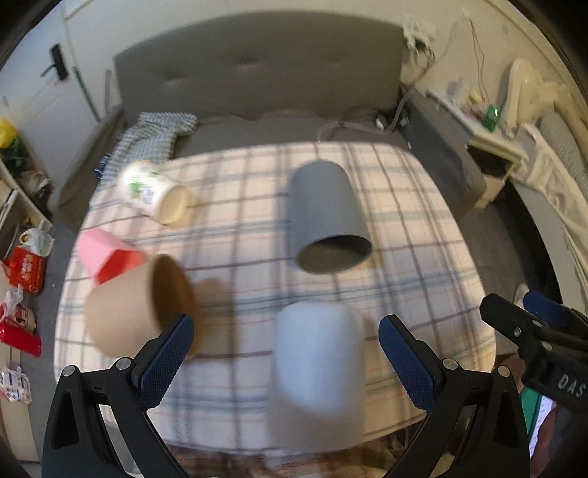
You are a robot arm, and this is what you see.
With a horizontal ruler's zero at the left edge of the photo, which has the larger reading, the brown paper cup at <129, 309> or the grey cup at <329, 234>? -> The grey cup.
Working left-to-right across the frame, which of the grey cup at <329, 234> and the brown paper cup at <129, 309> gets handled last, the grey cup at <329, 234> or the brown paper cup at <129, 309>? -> The grey cup.
